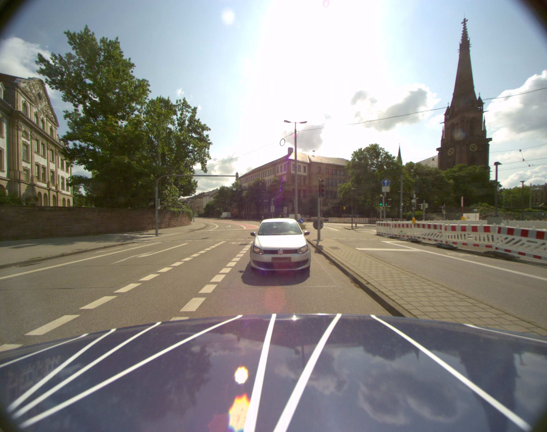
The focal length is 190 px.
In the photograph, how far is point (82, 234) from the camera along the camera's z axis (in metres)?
15.4

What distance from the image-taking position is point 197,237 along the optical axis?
15494 mm

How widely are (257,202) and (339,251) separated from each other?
191 feet

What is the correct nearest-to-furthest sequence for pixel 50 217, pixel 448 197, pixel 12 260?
1. pixel 12 260
2. pixel 50 217
3. pixel 448 197

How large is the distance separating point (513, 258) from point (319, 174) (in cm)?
6196

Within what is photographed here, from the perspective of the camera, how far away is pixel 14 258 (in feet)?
26.0

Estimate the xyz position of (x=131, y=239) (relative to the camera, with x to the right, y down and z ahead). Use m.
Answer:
(-10.77, 1.63, 14.42)

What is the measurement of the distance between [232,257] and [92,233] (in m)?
15.7

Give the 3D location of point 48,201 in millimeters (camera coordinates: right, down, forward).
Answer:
(-39719, -2866, 33677)

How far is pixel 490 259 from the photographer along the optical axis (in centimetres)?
708

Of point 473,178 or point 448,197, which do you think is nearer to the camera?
point 448,197

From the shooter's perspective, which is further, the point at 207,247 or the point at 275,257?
the point at 207,247

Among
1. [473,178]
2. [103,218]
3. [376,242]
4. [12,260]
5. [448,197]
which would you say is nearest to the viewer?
[12,260]

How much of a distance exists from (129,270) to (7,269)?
4.44m

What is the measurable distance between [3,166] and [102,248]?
98.2 feet

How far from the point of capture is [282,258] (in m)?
4.71

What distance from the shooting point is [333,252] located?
7.68 metres

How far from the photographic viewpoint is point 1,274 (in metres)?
6.22

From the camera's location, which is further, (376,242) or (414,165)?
(414,165)

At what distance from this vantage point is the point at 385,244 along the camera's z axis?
11154 mm

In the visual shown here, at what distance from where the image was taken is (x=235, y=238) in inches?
579

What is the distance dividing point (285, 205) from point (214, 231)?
34.0 meters

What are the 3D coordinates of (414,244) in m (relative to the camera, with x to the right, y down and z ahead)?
(8.08, 1.53, 11.12)
